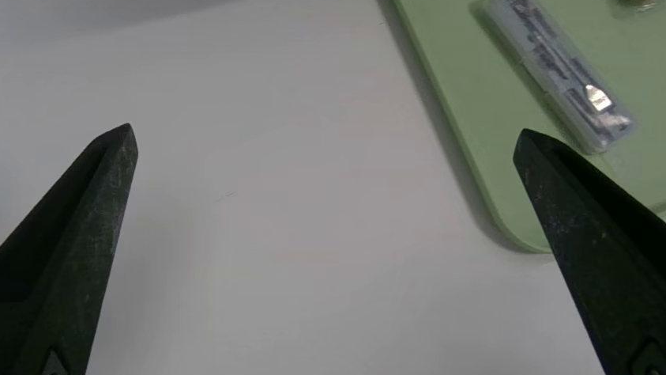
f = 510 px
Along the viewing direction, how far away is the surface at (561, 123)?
345 millimeters.
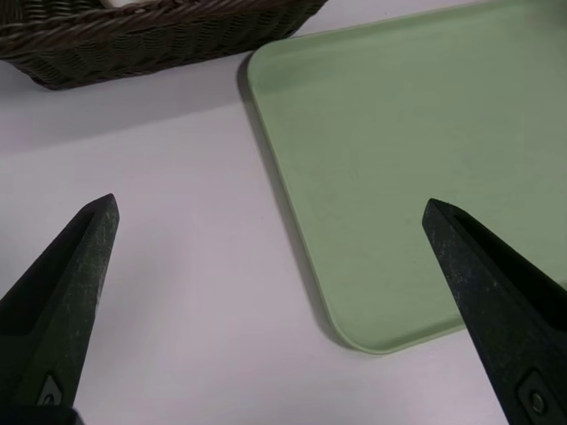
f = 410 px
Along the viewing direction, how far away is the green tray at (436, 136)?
368 millimeters.
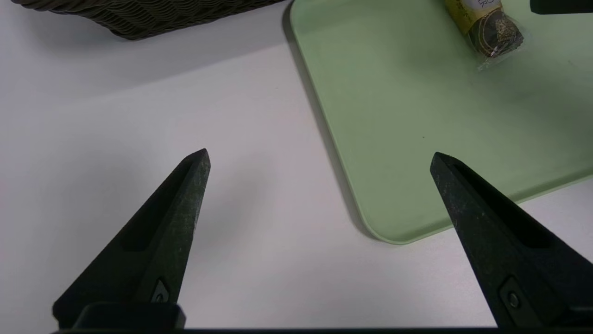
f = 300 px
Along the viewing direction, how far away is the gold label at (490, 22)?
280 millimeters.
